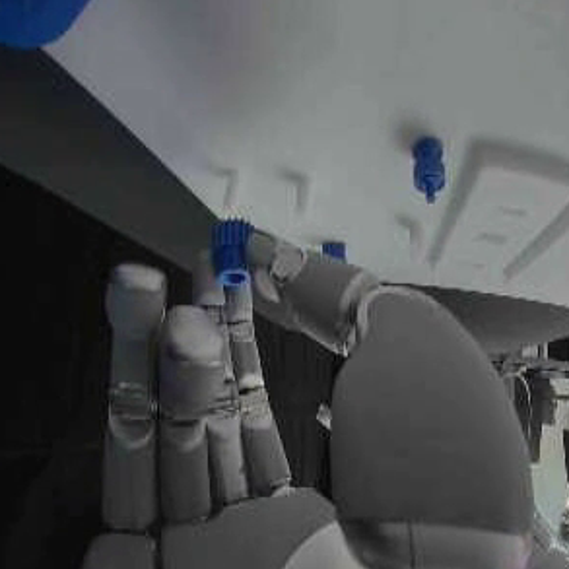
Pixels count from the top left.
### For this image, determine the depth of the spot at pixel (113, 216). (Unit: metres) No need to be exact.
0.23m

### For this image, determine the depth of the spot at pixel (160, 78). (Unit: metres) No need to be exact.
0.09m

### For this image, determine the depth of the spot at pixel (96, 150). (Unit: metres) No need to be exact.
0.14m

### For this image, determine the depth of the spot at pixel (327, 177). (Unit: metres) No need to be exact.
0.14m

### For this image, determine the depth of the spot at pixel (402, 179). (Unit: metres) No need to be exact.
0.13m

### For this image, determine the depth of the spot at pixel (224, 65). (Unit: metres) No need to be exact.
0.09m

